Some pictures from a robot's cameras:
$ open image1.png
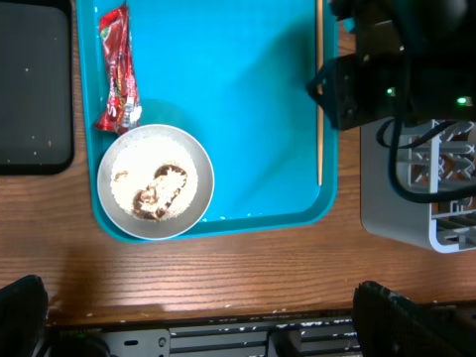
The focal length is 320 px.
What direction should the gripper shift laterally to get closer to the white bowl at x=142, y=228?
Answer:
left
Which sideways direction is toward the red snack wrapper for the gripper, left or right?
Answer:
left
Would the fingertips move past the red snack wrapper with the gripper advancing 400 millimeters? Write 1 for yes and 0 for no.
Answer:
1
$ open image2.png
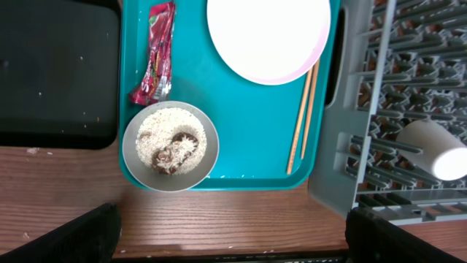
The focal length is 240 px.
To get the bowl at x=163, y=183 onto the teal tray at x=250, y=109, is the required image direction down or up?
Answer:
up
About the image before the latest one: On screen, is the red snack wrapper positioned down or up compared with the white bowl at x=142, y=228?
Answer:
up
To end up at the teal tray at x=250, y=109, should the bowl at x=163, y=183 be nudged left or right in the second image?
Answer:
right
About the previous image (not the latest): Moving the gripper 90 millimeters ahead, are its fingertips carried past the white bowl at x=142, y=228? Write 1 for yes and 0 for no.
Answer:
0
